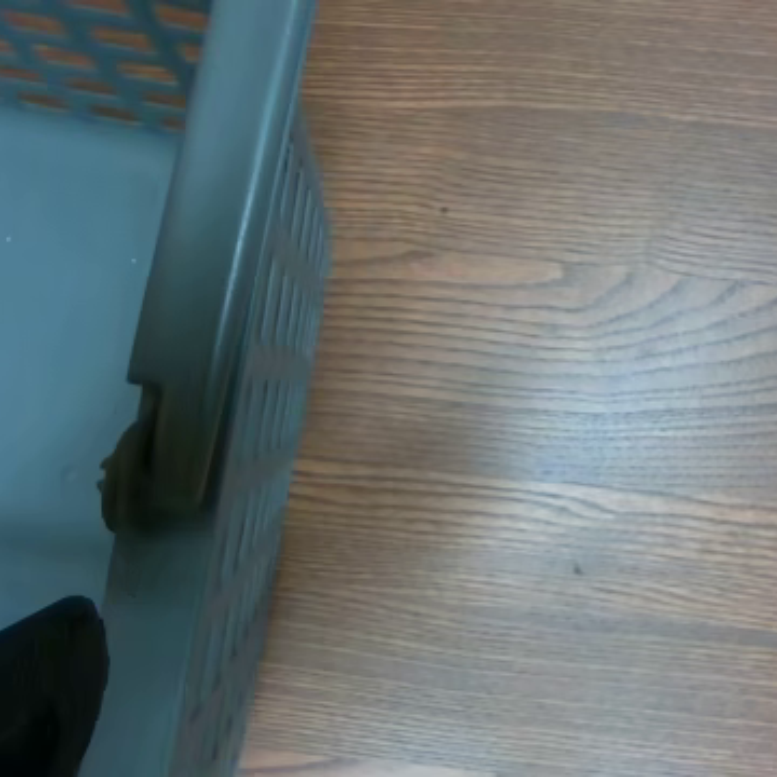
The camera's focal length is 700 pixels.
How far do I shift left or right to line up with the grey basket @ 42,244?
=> left: 23.6 centimetres
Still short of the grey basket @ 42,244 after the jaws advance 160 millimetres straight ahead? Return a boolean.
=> true
